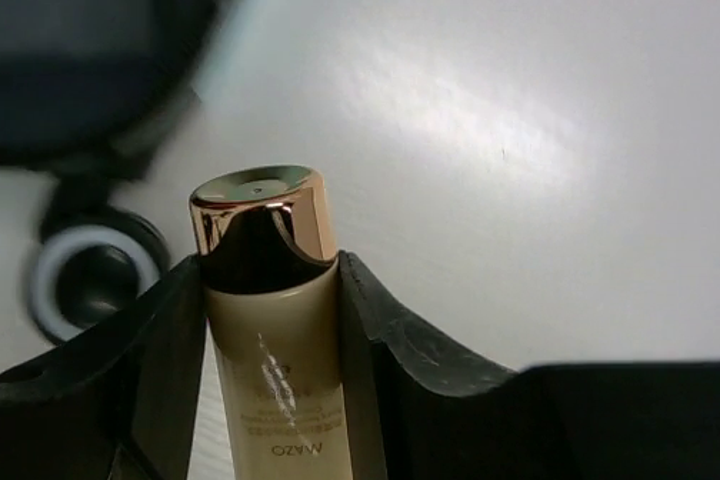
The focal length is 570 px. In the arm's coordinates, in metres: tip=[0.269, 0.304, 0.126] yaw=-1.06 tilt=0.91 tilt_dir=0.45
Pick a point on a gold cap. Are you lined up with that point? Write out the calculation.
Gold cap: pixel (259, 205)
Spot straight below the gripper: (272, 266)
Gap right in the image ≈ -0.004 m
Gap up in the image ≈ 0.016 m
Image right, in the arm's axes = (cos(yaw), sin(yaw)) = (cos(-1.06), sin(-1.06)) = (0.489, -0.872)
Image up, in the arm's axes = (-sin(yaw), cos(yaw)) = (0.872, 0.489)
Move = gap right · image right + gap up · image up = -0.004 · (0.489, -0.872) + 0.016 · (0.872, 0.489) = (0.012, 0.011) m
New position = tip + move = (0.269, 0.304) + (0.012, 0.011) = (0.281, 0.315) m
Distance to move = √(0.012² + 0.011²) = 0.016 m
Lined up (within 0.02 m)? 0.016 < 0.02, so yes
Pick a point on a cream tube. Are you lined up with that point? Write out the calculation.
Cream tube: pixel (277, 389)
Spot straight below the gripper: (272, 266)
Gap right in the image ≈ 0.001 m
Gap up in the image ≈ -0.026 m
Image right, in the arm's axes = (cos(yaw), sin(yaw)) = (cos(-1.06), sin(-1.06)) = (0.489, -0.872)
Image up, in the arm's axes = (-sin(yaw), cos(yaw)) = (0.872, 0.489)
Move = gap right · image right + gap up · image up = 0.001 · (0.489, -0.872) + (-0.026) · (0.872, 0.489) = (-0.022, -0.014) m
New position = tip + move = (0.269, 0.304) + (-0.022, -0.014) = (0.247, 0.290) m
Distance to move = √((-0.022)² + (-0.014)²) = 0.026 m
Lined up (within 0.02 m)? 0.026 ≥ 0.02, so no
